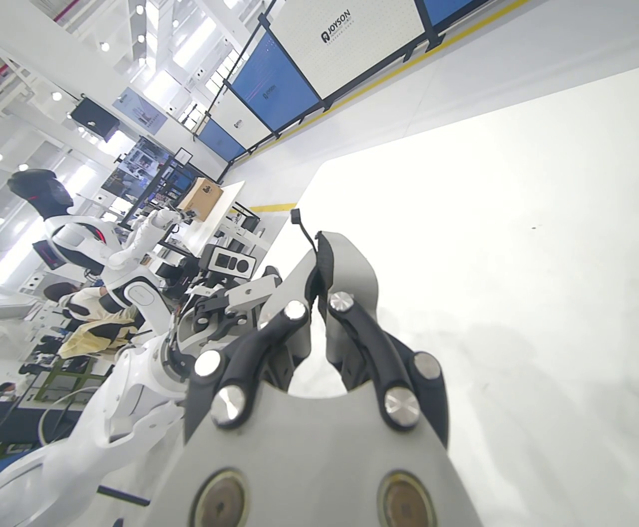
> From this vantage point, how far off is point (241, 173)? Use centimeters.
Looks like 392 centimeters.
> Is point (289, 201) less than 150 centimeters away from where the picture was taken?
no
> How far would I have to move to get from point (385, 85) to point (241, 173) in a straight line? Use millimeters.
approx 2724 millimeters
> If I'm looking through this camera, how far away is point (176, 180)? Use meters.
Point (176, 180) sits about 3.75 meters away.
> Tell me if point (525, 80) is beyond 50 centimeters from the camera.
yes
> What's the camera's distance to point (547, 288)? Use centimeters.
Roughly 23 centimeters.
